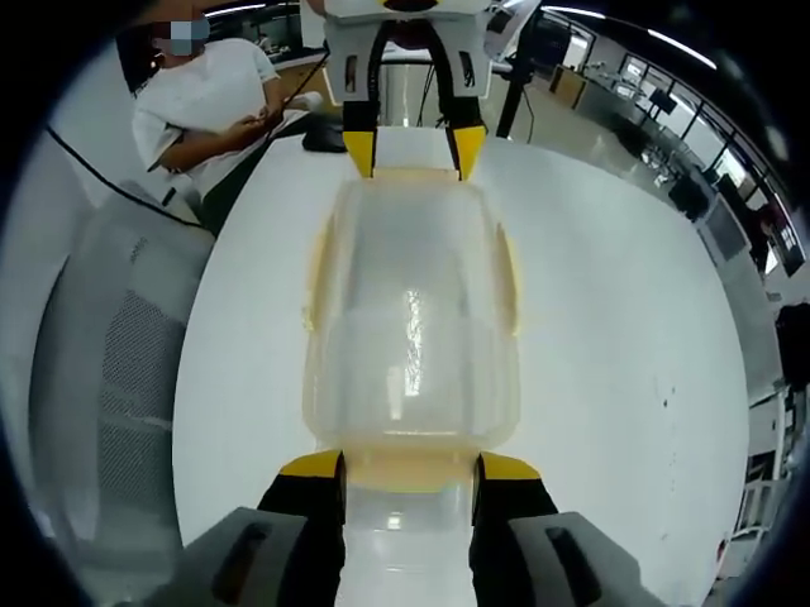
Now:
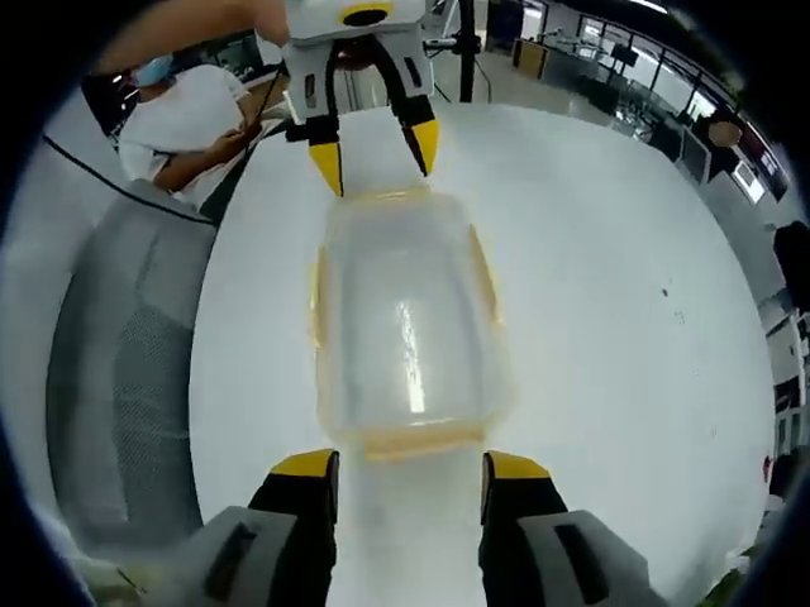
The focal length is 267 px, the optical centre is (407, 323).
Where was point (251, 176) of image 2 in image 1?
[257, 186]
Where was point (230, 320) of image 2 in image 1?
[218, 374]
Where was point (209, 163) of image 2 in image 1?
[221, 149]
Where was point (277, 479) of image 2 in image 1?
on the gripper
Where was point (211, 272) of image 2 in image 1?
[200, 305]
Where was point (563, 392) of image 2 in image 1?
hidden
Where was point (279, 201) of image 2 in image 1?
[282, 232]
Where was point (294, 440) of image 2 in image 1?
hidden
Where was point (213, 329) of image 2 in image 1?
[199, 377]
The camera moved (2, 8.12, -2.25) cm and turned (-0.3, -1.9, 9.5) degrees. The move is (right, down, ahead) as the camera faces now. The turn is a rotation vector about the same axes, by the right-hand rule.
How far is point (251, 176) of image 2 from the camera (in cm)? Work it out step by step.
In image 1: (257, 186)
Lens distortion: too large to triangulate
Depth by eye ≈ 34.6 cm
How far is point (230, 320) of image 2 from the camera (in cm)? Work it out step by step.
In image 1: (218, 374)
Lens distortion: too large to triangulate
Depth by eye ≈ 23.8 cm
